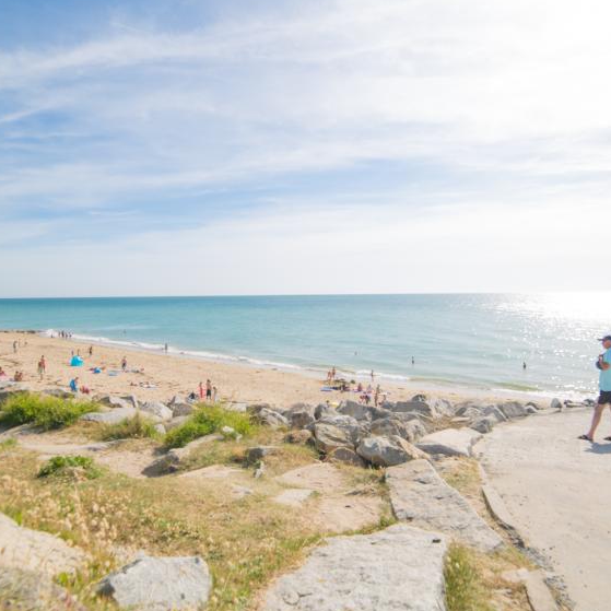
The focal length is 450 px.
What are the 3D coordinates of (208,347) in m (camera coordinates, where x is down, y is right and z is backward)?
(5.73, -13.16, -61.62)

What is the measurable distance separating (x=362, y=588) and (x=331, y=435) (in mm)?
5949

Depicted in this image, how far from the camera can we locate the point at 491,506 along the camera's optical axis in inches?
251

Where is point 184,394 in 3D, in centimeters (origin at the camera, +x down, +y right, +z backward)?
(618, -838, -3152)

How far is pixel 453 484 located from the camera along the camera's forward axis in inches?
290

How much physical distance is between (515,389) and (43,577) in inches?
1404

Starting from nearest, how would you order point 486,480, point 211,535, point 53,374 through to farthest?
point 211,535 < point 486,480 < point 53,374

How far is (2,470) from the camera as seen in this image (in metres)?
7.27

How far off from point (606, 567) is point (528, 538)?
851 millimetres

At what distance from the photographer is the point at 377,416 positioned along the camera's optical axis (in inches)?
623

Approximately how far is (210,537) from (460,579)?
2.62 meters

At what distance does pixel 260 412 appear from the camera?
13100mm

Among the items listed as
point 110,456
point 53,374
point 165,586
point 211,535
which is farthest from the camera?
point 53,374

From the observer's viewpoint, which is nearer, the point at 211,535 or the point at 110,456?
the point at 211,535

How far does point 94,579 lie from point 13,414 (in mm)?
10665

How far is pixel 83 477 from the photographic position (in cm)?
702

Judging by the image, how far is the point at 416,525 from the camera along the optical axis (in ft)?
18.8

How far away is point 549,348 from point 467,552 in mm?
62342

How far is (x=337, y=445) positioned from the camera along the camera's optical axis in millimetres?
9357

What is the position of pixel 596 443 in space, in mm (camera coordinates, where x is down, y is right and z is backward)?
(3029, 6368, -9681)

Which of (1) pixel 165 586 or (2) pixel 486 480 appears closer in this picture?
(1) pixel 165 586

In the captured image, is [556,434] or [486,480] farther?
[556,434]

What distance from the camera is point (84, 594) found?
301cm
